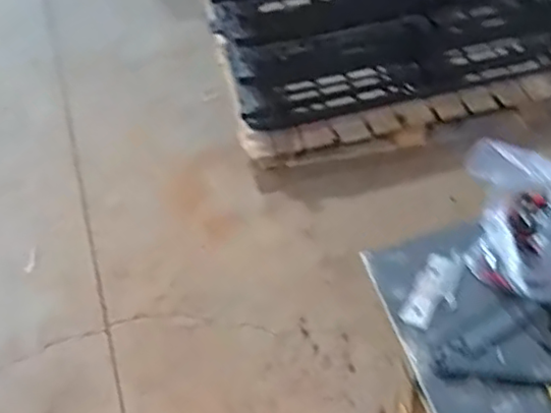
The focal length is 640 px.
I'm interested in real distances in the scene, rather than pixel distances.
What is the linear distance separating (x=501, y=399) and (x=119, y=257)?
141.3cm

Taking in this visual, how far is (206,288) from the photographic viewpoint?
1.88 meters

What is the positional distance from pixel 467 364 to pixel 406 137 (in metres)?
1.44

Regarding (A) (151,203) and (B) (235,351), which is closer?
(B) (235,351)

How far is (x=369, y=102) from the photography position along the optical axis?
215.8cm

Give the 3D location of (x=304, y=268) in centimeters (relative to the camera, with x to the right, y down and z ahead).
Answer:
(8.4, 18.1, 187.9)

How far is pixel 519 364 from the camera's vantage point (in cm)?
78.1

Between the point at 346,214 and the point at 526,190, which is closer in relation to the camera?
the point at 526,190

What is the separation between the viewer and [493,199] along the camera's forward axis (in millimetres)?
871

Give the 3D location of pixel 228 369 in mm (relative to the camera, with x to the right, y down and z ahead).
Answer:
(-123, 431, 1684)

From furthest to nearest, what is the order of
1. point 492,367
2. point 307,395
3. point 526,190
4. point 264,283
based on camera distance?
point 264,283 > point 307,395 > point 526,190 > point 492,367

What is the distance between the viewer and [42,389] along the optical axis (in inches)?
65.75

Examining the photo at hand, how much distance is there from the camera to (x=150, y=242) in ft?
6.43

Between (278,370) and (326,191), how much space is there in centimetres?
70.1

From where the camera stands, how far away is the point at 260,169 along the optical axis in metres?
2.09

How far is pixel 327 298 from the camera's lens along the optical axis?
1.83 metres

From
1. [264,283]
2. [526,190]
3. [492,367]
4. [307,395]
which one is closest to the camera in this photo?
[492,367]

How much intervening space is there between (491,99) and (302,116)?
667 mm

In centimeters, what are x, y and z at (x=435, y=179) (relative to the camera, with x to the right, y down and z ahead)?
(51.4, -8.6, 205.0)

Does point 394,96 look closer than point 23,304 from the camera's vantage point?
No

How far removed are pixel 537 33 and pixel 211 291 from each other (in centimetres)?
141.0

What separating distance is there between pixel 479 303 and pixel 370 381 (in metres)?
0.82

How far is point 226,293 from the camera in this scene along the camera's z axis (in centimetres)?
187.5
